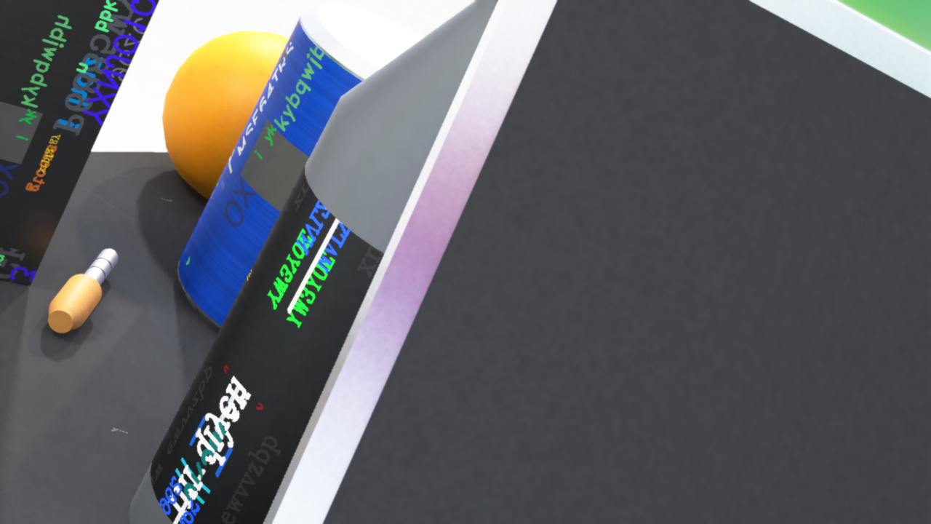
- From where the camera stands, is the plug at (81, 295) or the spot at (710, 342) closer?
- the spot at (710, 342)
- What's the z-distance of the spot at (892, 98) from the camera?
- 30.2 centimetres
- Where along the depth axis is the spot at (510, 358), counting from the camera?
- 28.7 centimetres
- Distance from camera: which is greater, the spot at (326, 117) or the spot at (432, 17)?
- the spot at (432, 17)
